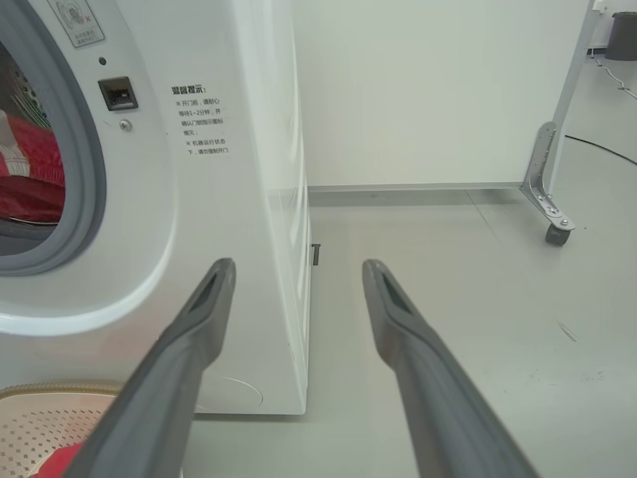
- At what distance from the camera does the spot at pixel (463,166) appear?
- 84.3 cm
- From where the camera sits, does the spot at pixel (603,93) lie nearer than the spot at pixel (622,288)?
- nope
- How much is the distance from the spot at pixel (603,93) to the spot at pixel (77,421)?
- 228.8 cm
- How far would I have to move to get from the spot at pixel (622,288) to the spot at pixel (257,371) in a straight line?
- 72.0 cm
